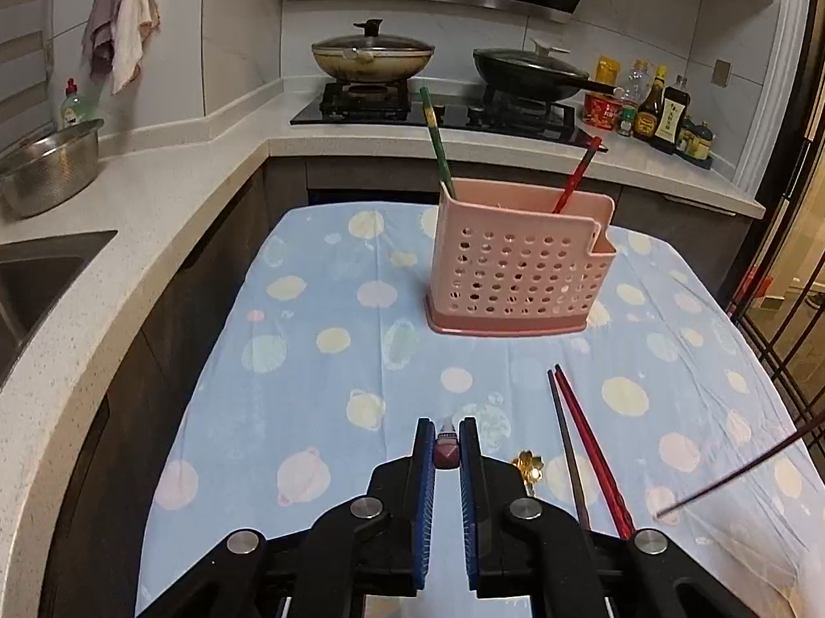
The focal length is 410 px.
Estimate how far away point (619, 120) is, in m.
1.118
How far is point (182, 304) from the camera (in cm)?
45.7
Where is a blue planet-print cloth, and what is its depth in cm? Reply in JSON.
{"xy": [328, 371], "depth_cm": 35.9}
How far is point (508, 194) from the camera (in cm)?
38.6
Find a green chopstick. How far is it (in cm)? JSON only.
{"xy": [434, 137], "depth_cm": 33.7}
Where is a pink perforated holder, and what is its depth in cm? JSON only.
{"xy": [517, 272], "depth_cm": 37.7}
